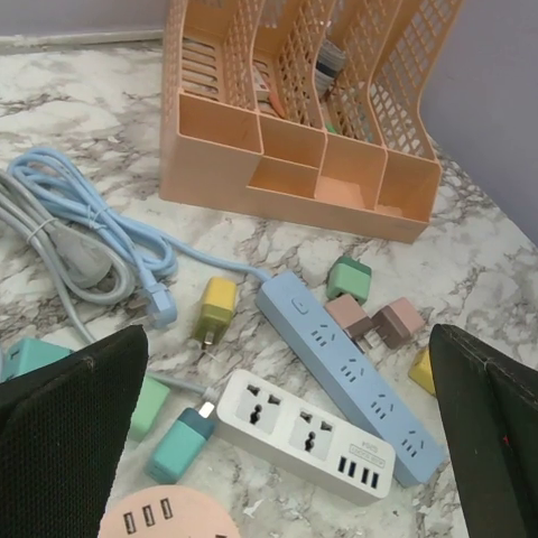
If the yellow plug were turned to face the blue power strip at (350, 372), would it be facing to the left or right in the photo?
right
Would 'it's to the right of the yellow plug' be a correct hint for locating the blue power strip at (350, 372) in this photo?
yes
